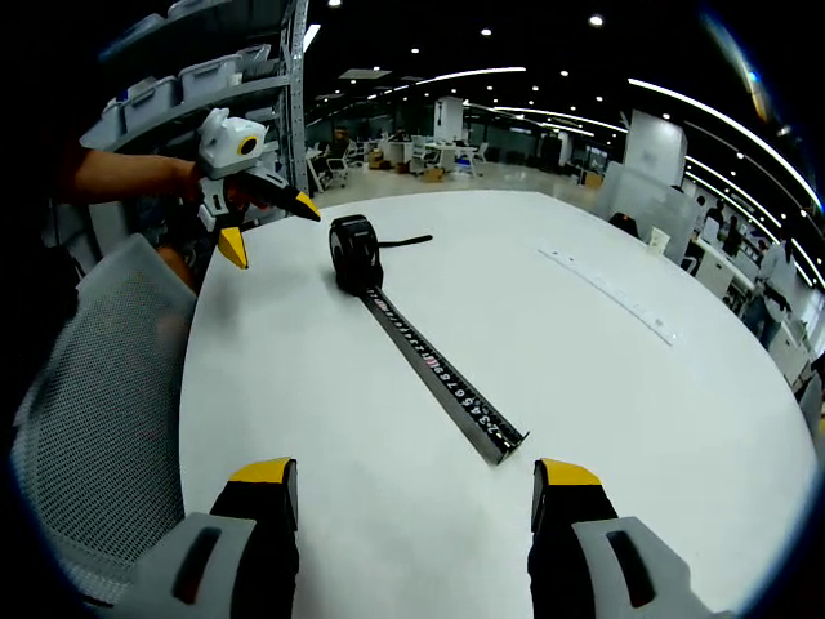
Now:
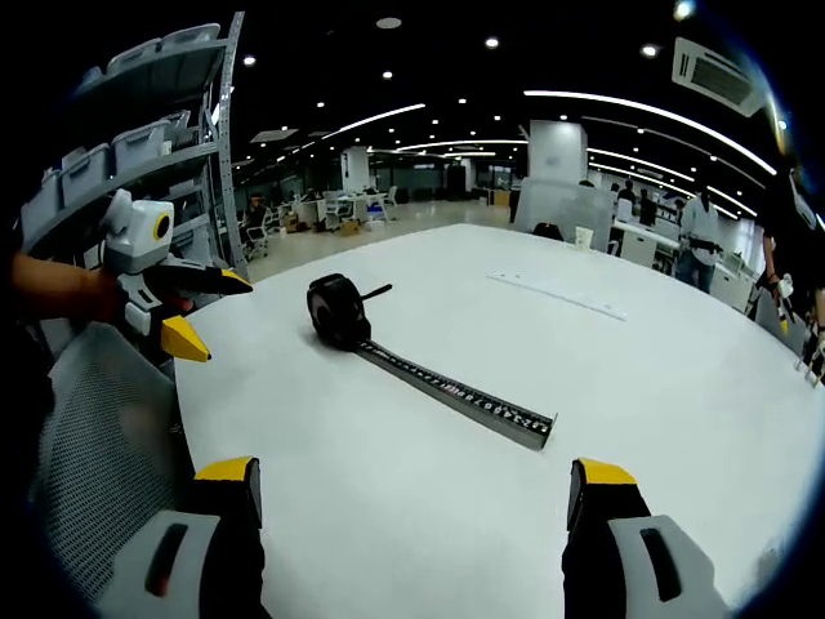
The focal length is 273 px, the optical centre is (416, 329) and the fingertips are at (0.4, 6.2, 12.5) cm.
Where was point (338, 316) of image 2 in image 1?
[349, 258]
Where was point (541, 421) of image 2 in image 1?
[507, 433]
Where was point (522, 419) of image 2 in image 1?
[489, 422]
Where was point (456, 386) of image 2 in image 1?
[439, 360]
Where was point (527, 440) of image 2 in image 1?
[485, 448]
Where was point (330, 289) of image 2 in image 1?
[347, 229]
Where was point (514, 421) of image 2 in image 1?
[480, 421]
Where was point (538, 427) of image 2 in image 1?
[501, 438]
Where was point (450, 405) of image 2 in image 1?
[425, 379]
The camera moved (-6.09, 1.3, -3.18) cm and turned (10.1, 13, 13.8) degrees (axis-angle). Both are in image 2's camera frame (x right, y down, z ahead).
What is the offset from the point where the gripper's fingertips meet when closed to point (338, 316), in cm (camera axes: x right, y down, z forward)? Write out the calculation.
In image 1: (349, 258)
Lens distortion: small
With the camera's turn undone = (349, 258) rotated by (-10.1, -13, -13.8) degrees = (271, 330)
Disparity in x = 271 - 338 = -67 px
Pixels from centre = 271 - 416 = -145 px
Depth = (focal length * move right - pixels from centre * move ahead) / disparity = (273 * (-6.09) - (-145) * (-3.18)) / (-67) = (-1662.57 - 461.1) / (-67) = -2123.67 / (-67) = 31.7 cm
Right of the camera ≈ -9.4 cm
Down from the camera ≈ -1.6 cm
Offset = (right, down, depth) - fingertips = (-9.4, -1.6, 31.7) - (0.4, 6.2, 12.5) = (-9.8, -7.8, 19.2) cm
Between the fingers? no
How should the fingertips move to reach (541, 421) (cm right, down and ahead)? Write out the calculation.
In image 1: (507, 433)
Lens distortion: too large to triangulate
Depth by eye ≈ 20.8 cm
Right of the camera ≈ 10.6 cm
Down from the camera ≈ 7.9 cm
Offset = (right, down, depth) - fingertips = (10.6, 7.9, 20.8) - (0.4, 6.2, 12.5) = (10.2, 1.7, 8.3) cm
Between the fingers? no
